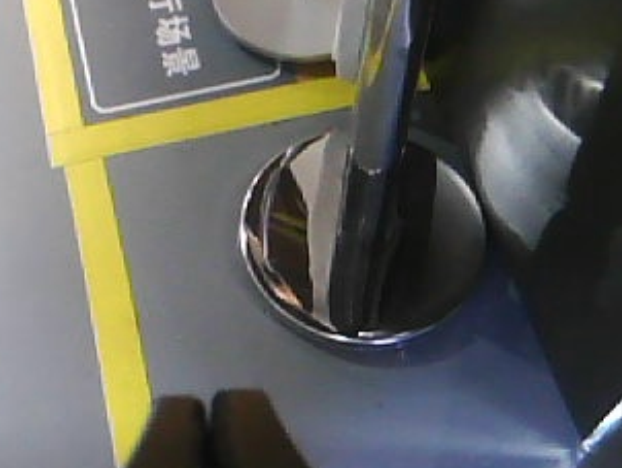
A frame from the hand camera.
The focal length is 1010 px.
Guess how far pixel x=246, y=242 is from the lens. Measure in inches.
I'd estimate 51.9 in.
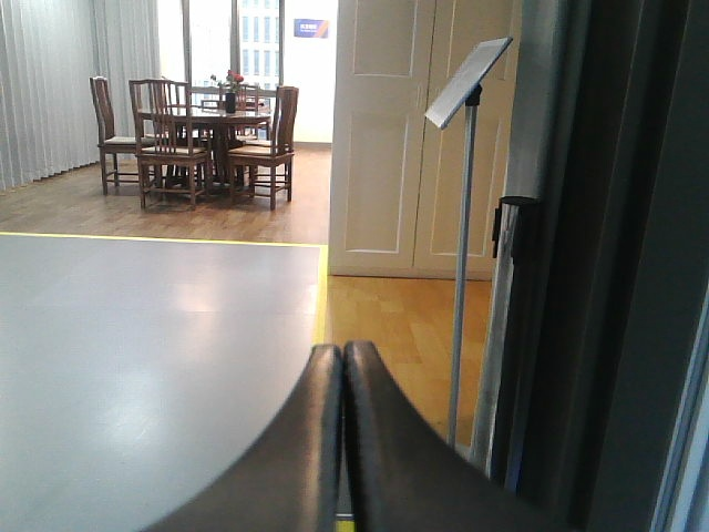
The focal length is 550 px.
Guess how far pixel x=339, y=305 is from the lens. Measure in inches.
I'd estimate 102.1 in.
